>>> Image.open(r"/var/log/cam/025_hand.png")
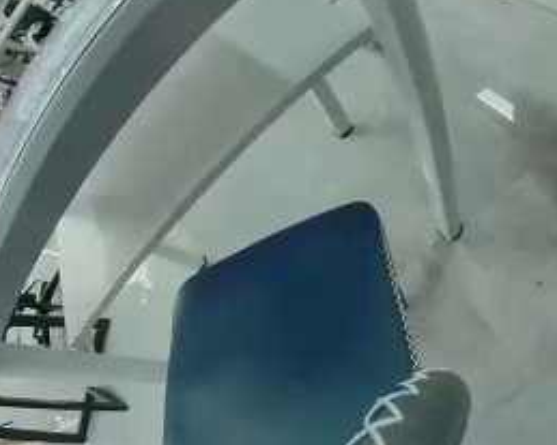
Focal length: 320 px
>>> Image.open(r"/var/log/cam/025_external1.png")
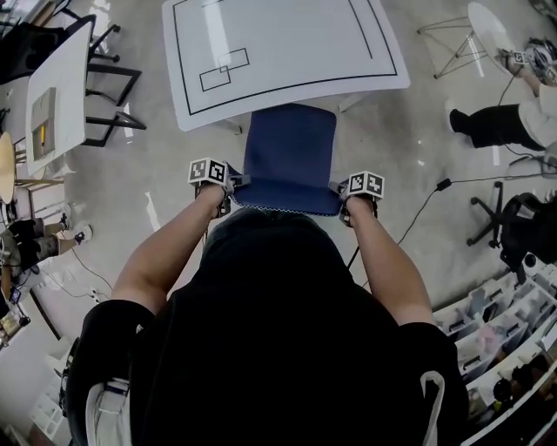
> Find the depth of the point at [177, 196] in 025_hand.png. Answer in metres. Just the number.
0.440
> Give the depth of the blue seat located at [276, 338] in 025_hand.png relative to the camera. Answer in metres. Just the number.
0.319
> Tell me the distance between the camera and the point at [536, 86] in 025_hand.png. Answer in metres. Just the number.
0.821
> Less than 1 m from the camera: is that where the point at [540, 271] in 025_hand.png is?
Yes
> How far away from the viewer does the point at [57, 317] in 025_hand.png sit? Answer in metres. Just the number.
1.243
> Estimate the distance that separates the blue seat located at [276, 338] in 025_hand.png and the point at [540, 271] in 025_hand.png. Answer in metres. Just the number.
0.671
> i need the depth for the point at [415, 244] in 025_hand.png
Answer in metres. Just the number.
0.815
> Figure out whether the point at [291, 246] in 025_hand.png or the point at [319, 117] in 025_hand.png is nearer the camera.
point at [291, 246] in 025_hand.png
